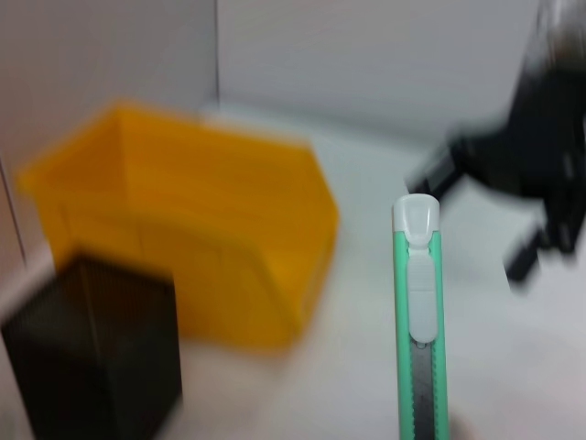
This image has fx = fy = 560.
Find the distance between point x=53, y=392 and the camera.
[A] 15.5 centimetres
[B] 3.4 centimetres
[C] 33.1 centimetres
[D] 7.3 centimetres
C
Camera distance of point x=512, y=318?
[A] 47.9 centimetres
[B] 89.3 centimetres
A
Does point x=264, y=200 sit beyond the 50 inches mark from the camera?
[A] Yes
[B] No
B
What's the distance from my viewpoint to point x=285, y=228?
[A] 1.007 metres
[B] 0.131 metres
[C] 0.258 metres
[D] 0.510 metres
D
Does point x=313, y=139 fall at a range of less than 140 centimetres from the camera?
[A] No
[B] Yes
B
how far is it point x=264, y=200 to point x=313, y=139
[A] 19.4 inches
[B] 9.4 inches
B
